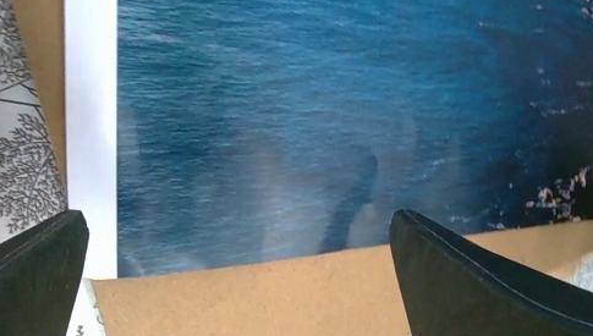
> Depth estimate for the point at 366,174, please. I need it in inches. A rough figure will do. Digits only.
9
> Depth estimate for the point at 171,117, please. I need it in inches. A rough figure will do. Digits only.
7
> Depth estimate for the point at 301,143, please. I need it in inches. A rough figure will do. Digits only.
8
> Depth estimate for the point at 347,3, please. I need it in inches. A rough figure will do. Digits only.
8
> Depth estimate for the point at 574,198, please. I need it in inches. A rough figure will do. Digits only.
12
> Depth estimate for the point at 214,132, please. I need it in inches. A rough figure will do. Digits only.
8
